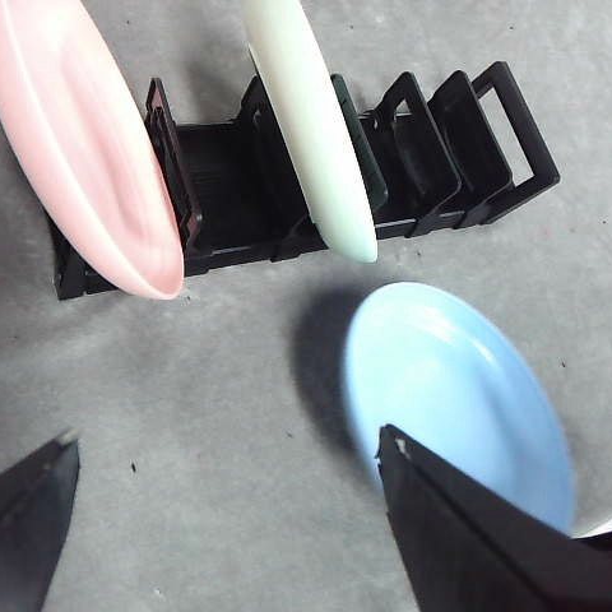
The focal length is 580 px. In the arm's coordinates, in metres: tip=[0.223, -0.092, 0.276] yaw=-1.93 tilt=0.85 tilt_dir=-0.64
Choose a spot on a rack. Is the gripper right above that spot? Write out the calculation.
Rack: at (232, 179)
Spot straight below the gripper: (101, 534)
Error right in the image ≈ 0.072 m
Error up in the image ≈ 0.254 m
Image right, in the arm's axes = (cos(yaw), sin(yaw)) = (cos(-1.93), sin(-1.93)) = (-0.352, -0.936)
Image up, in the arm's axes = (-sin(yaw), cos(yaw)) = (0.936, -0.352)
Move = error right × image right + error up × image up = 0.072 × (-0.352, -0.936) + 0.254 × (0.936, -0.352) = (0.212, -0.157) m
Goal = tip + move = (0.223, -0.092) + (0.212, -0.157) = (0.435, -0.249) m
Distance to move = √(0.212² + (-0.157)²) = 0.264 m
Lined up (within 0.02 m)? 0.264 ≥ 0.02, so no
